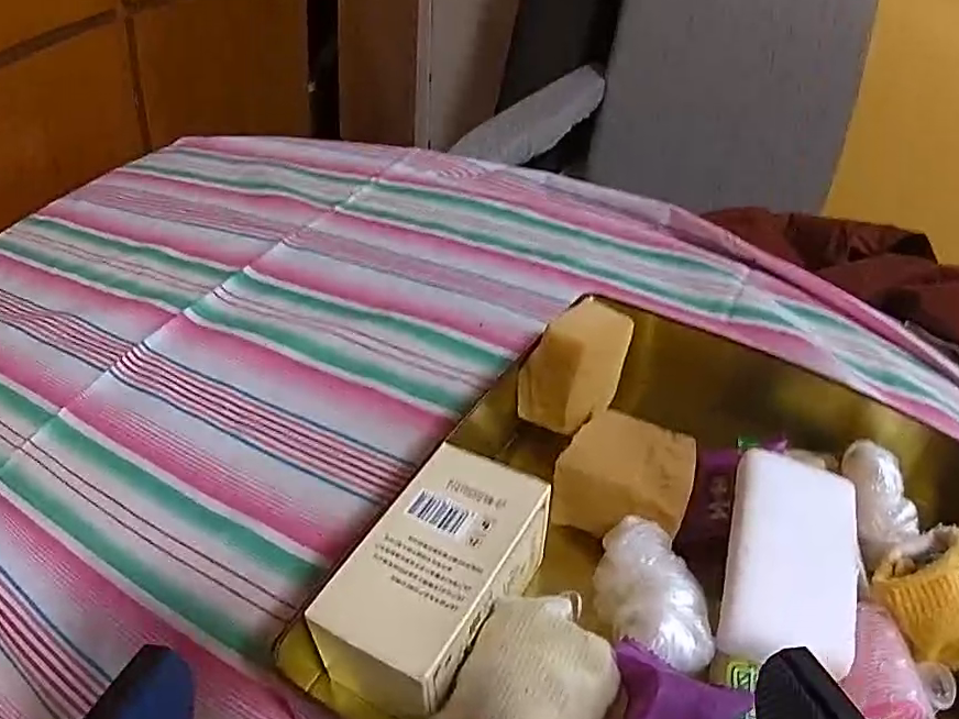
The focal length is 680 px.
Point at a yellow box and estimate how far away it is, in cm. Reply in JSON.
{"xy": [394, 622], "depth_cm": 22.1}
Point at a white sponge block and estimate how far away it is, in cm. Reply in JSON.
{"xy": [791, 543], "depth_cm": 25.4}
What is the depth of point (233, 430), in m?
0.360
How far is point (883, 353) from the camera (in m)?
0.440
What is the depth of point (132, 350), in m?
0.403
